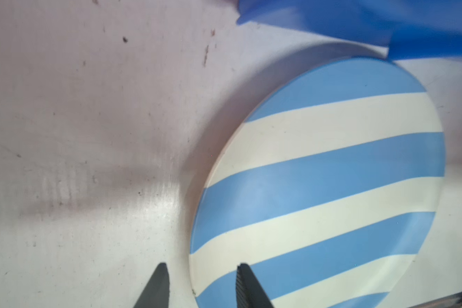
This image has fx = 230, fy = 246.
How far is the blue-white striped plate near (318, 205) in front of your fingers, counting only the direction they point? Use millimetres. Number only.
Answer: 59
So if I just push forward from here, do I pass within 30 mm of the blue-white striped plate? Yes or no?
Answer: no
